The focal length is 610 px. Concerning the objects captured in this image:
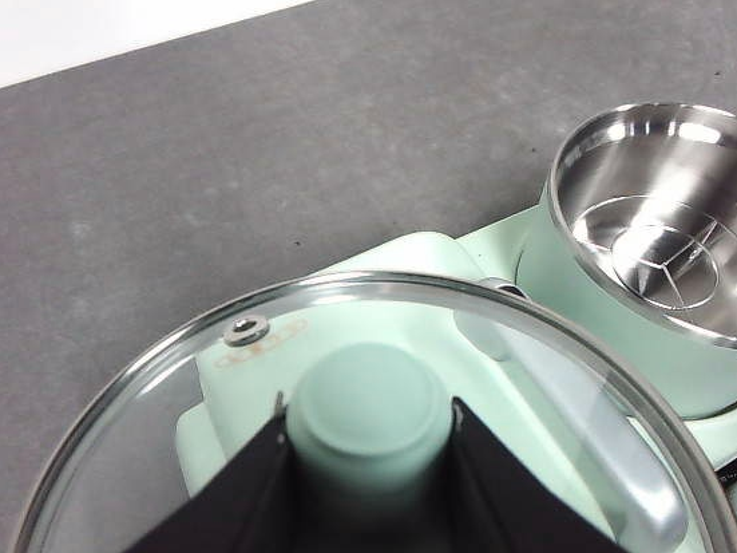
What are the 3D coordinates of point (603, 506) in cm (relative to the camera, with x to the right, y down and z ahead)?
(9.1, 8.9, 23.6)

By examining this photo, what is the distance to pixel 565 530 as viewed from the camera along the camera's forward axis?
0.247ft

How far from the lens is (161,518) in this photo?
160 mm

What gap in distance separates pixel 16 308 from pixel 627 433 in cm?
40.3

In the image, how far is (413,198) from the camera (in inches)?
19.18

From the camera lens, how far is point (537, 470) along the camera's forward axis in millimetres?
178

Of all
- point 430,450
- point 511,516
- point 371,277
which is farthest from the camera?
point 371,277

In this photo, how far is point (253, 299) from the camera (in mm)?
181

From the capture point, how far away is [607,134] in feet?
1.091

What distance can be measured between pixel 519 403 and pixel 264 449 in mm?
108

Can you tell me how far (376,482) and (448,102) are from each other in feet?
1.632

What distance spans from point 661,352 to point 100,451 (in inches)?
9.57

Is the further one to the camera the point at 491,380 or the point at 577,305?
the point at 577,305

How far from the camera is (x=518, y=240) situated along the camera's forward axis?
39.2 cm

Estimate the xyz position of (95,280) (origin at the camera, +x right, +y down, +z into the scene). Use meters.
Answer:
(-0.194, 0.003, 0.435)

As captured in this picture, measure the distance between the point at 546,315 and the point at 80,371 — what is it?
1.068 feet

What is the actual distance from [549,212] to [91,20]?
1.499 feet

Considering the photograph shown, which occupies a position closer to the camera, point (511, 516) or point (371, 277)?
point (511, 516)

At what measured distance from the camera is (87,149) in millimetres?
508

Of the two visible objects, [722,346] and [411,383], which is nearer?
[411,383]

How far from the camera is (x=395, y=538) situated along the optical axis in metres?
0.105

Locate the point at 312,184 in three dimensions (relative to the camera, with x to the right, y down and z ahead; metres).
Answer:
(-0.046, -0.075, 0.493)

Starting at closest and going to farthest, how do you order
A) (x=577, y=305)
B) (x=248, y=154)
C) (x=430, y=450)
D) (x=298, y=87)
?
(x=430, y=450) < (x=577, y=305) < (x=248, y=154) < (x=298, y=87)
